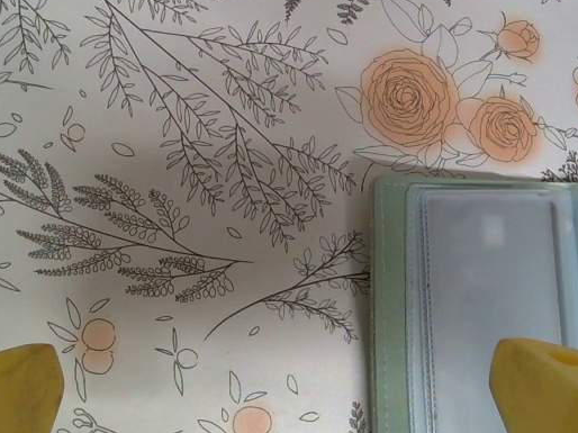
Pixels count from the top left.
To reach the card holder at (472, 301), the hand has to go right.
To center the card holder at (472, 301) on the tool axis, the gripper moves 3 in to the right and 1 in down.
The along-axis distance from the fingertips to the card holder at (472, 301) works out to 2 in.
